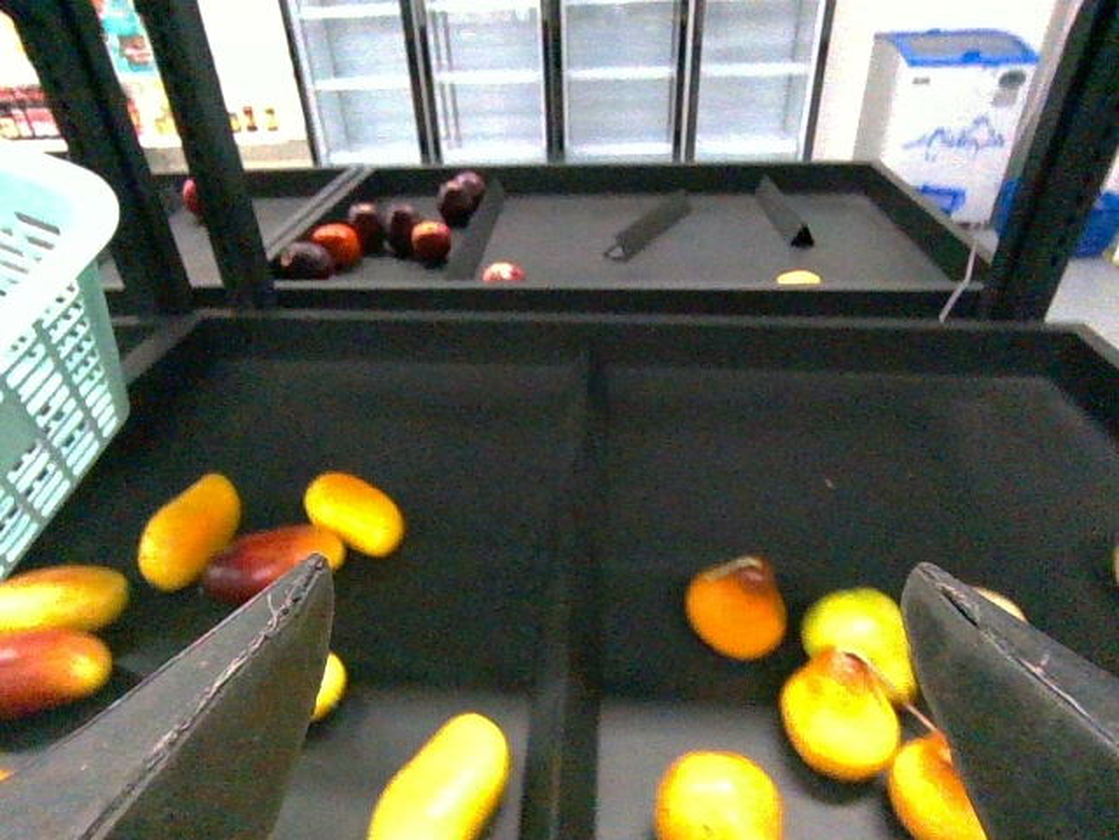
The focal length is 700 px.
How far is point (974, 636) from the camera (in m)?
0.085
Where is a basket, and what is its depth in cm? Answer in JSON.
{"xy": [63, 398], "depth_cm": 39.6}
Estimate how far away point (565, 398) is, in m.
0.897
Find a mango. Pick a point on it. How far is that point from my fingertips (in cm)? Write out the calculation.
Where the fingertips would meet: at (614, 585), depth ≈ 10.0 cm
Mango: at (196, 524), depth ≈ 64.2 cm
Ahead = object depth − fingertip depth = 64.2 − 10.0 = 54.2 cm
Right of the fingertips ≈ -34.5 cm
Down from the fingertips ≈ 6.6 cm
Total distance = √(ahead² + right² + down²) = √(54.2² + (-34.5)² + 6.6²) = 64.6 cm
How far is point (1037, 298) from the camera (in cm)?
89.8
